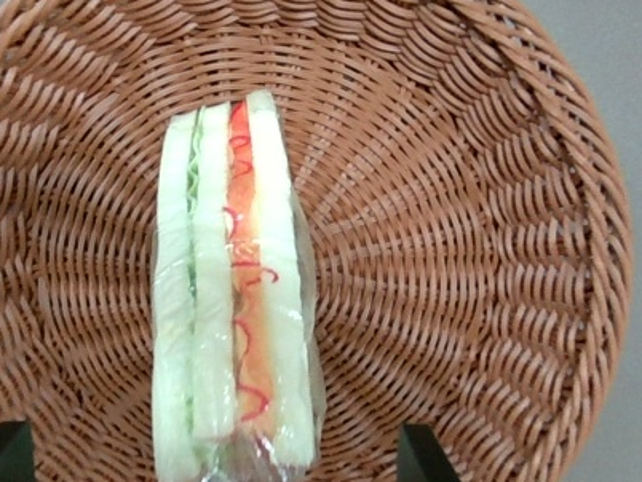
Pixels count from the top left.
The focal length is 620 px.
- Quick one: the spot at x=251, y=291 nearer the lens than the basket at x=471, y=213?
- Yes
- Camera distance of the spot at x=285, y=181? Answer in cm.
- 21.8cm
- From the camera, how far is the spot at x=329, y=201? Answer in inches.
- 11.0in
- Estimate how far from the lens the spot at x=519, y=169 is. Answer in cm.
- 26.6cm
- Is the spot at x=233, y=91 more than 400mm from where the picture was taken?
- No
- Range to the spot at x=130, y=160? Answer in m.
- 0.274m
